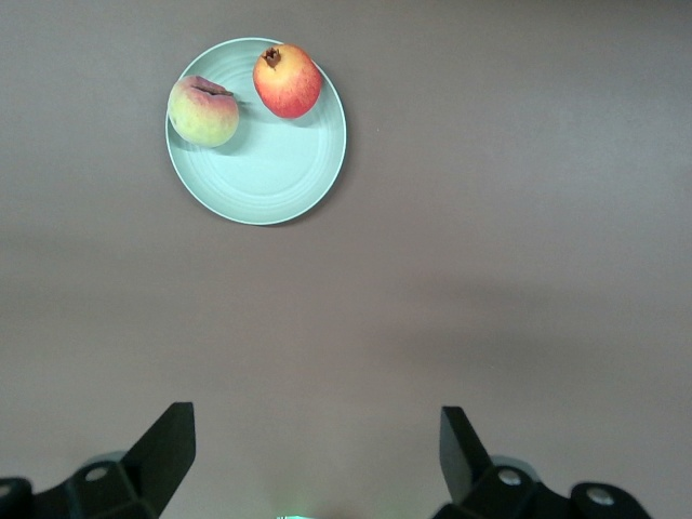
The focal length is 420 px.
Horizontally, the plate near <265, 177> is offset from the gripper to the left.
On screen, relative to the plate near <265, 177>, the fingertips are lower.
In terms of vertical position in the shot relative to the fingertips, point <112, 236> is further up.
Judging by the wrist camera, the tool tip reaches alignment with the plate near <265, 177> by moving up.
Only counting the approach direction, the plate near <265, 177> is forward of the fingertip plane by 15.9 inches.
